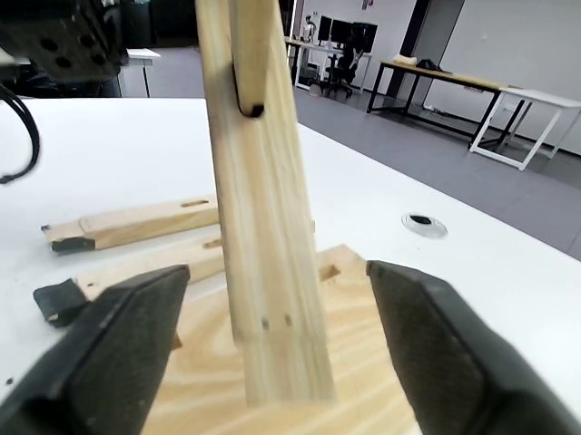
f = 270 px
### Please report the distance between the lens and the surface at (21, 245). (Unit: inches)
About 10.0 in from the camera.

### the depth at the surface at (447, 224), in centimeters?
40.4 cm, roughly.

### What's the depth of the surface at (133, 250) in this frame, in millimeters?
Its depth is about 270 mm.

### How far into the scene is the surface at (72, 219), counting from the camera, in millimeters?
291 mm or so.

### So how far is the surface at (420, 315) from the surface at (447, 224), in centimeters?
Roughly 39.3 cm in a straight line.

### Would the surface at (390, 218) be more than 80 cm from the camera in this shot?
No.

